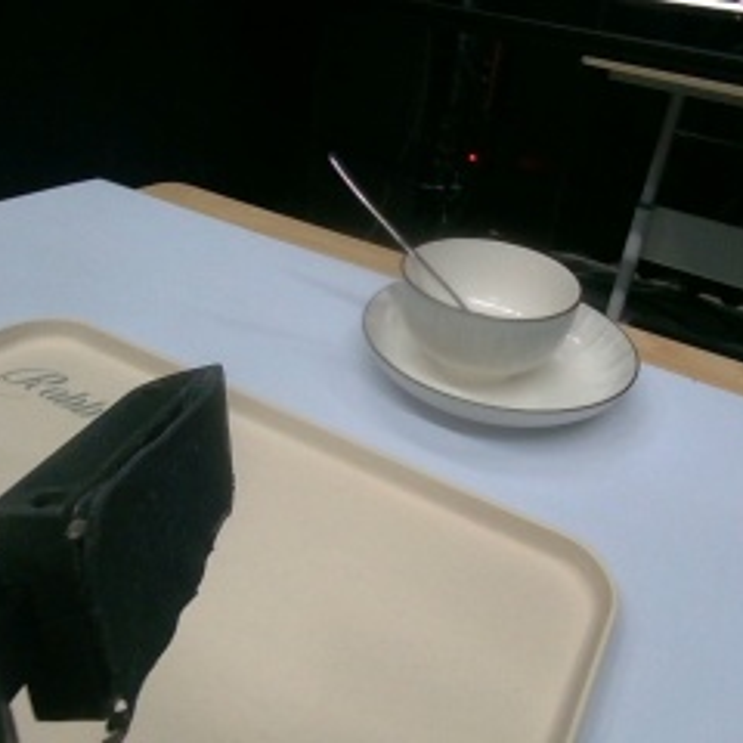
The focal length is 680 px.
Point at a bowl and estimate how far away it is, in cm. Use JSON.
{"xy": [490, 342], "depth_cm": 37.8}
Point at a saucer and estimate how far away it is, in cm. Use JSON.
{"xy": [583, 379], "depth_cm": 43.4}
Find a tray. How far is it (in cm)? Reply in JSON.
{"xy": [397, 620], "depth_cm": 27.4}
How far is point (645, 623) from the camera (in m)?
0.293
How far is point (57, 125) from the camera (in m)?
1.088
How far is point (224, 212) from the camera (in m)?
0.712
